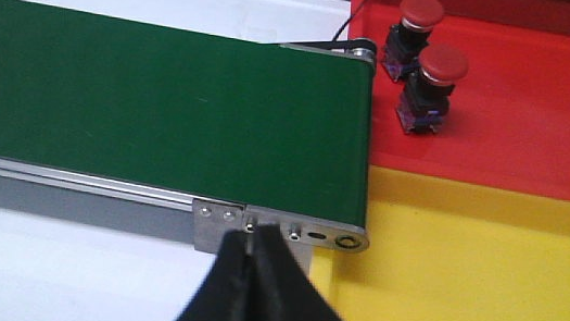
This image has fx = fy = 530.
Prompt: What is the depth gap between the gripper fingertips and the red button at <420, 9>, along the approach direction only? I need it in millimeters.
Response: approximately 367mm

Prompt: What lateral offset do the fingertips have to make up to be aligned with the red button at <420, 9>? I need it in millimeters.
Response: 143mm right

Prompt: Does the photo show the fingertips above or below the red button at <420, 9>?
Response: below

